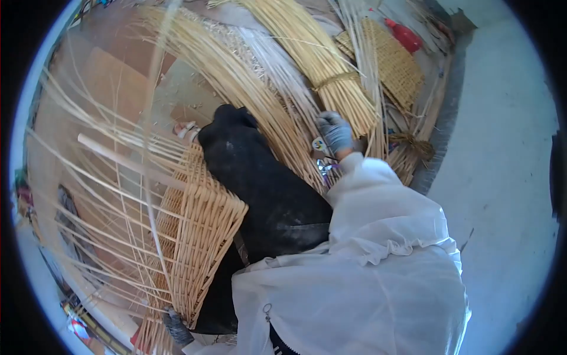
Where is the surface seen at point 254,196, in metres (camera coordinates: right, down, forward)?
(-0.059, 0.036, 0.316)

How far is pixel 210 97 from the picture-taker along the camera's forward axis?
27.77 inches

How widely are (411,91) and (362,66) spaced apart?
327 mm

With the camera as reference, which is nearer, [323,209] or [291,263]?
[291,263]

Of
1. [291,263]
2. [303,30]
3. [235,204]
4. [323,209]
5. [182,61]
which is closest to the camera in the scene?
[235,204]

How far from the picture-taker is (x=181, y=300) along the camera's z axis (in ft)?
1.033

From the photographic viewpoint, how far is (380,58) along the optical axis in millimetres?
699

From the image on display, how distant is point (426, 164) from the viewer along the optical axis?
73.1cm

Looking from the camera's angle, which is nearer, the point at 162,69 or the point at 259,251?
the point at 259,251

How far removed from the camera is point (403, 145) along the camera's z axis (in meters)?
0.783

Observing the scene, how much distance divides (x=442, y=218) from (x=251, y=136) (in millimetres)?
406

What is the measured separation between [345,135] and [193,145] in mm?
488

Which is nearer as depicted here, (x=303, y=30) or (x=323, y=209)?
(x=323, y=209)

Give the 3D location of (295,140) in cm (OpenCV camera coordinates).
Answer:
(3.0, -14.0, 71.5)

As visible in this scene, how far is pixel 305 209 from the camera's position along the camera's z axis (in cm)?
36.8

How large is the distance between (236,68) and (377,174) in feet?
2.318

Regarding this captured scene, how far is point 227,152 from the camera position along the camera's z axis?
30.9 cm

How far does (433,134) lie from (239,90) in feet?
3.443

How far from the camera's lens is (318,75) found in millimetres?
614

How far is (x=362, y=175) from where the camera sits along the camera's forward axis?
349 millimetres

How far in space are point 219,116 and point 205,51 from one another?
0.601 metres

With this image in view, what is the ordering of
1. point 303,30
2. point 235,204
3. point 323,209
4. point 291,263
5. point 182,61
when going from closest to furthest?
1. point 235,204
2. point 291,263
3. point 323,209
4. point 303,30
5. point 182,61

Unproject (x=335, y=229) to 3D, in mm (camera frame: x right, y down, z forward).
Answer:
(102, 115, 371)
